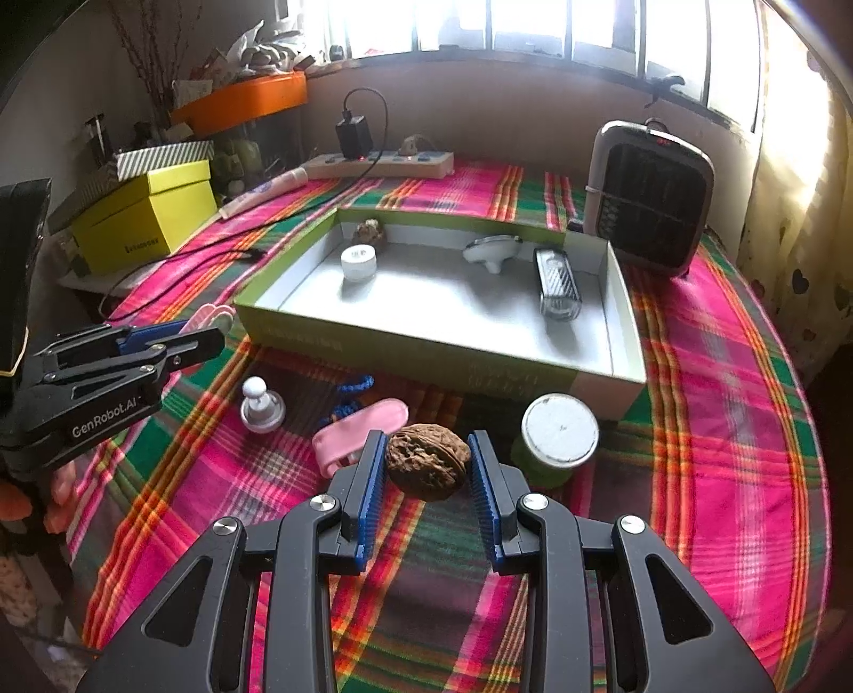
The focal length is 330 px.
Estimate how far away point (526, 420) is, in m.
0.128
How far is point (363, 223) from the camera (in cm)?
27.7
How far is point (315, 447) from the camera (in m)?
0.139
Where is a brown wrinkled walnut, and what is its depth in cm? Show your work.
Location: (427, 460)
Edges: (386, 448), (465, 473)
Size in pixels = √((465 - 386)² + (473 - 448)²) = 83 px
True size ≈ 2.8 cm
Distance = focal length · true size / size in pixels = 330 · 2.8 / 83 = 11.1 cm
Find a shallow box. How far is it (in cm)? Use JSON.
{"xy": [448, 323], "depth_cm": 21.2}
